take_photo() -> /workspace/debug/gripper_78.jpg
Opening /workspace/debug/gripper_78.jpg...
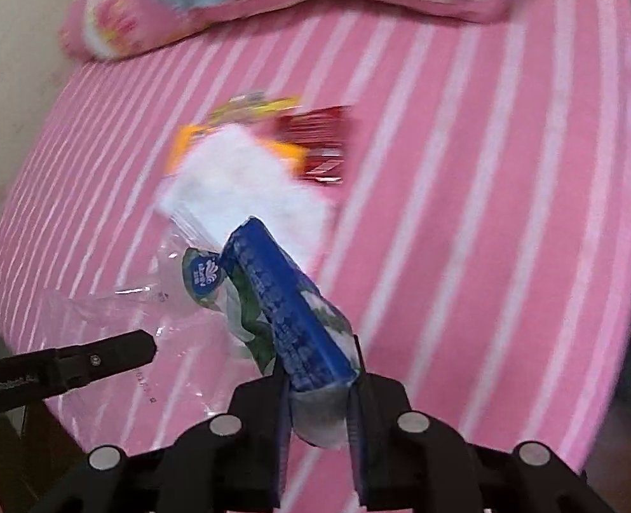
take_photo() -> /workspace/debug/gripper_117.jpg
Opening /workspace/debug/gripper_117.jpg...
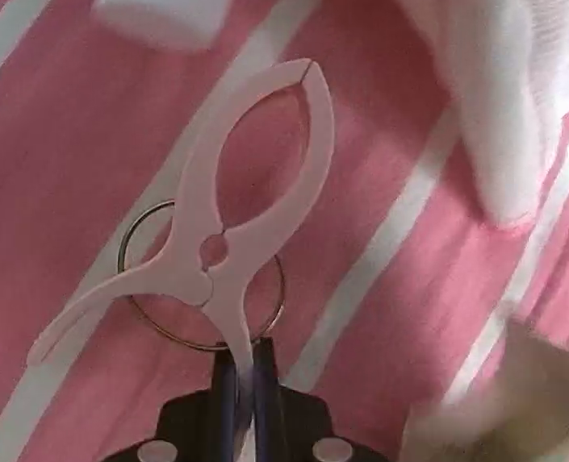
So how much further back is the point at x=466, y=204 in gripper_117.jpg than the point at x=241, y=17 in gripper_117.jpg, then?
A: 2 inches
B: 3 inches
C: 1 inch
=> C
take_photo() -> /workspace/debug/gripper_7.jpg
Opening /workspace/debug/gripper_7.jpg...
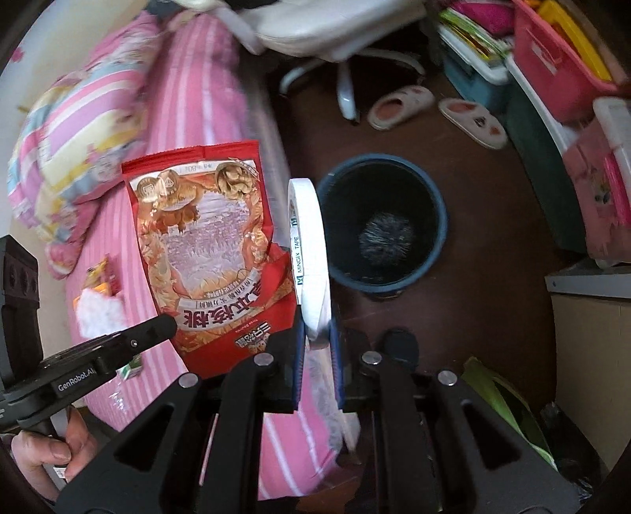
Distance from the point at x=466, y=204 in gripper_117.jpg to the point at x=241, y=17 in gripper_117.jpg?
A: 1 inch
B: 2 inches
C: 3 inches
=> C
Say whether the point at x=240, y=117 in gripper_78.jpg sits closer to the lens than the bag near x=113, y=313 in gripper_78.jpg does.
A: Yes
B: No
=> A
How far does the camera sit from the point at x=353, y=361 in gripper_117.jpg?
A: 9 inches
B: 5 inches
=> B
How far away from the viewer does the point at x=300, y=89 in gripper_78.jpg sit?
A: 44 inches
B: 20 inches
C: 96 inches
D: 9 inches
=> B
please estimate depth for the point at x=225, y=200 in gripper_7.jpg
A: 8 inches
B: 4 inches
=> A
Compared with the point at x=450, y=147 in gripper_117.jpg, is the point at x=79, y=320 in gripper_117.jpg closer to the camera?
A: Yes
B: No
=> A
